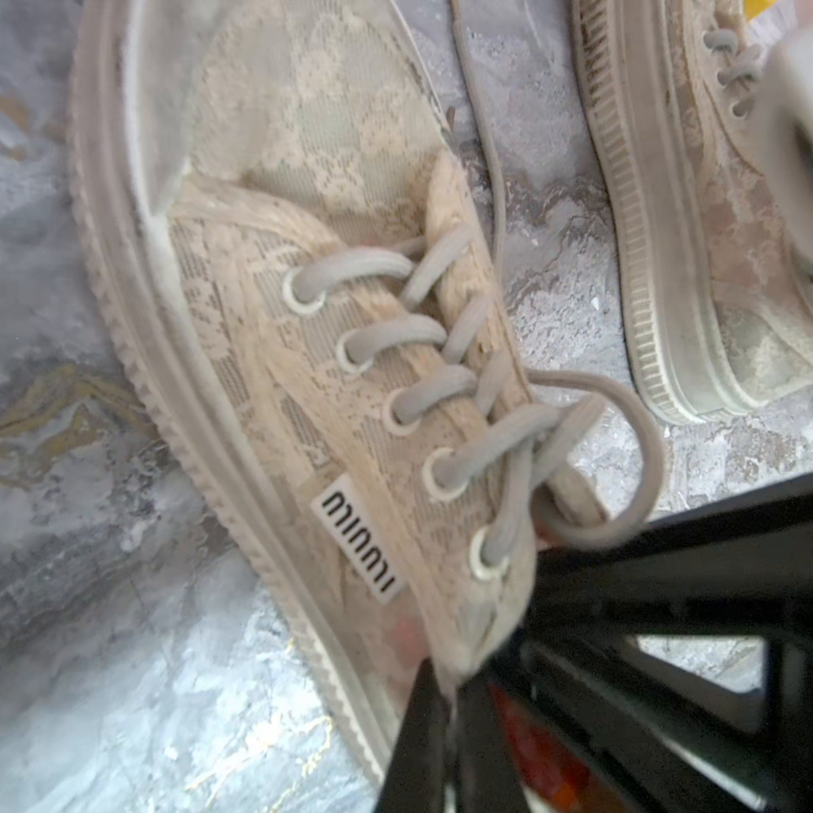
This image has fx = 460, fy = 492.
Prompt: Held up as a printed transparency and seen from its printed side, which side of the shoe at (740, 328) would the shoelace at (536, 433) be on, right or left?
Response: left

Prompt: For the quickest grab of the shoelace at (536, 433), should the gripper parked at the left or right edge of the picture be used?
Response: right

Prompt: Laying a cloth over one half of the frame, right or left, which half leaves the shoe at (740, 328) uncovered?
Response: left

